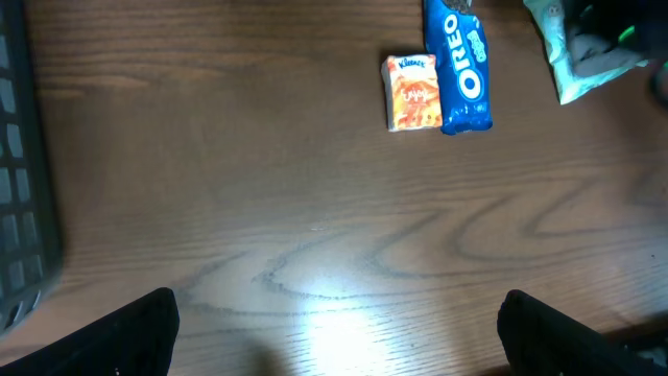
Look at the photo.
What's the distance between the gripper's fingertips and the orange packet at (409, 71)?
12 in

Left of the end effector or right of it, where's the blue packet at (455, 38)?
Right

In the wrist image, what vertical offset does the blue packet at (455, 38) have from the end effector's pointing axis?
Up by 2 in

Find the depth of the blue packet at (455, 38).
13 in

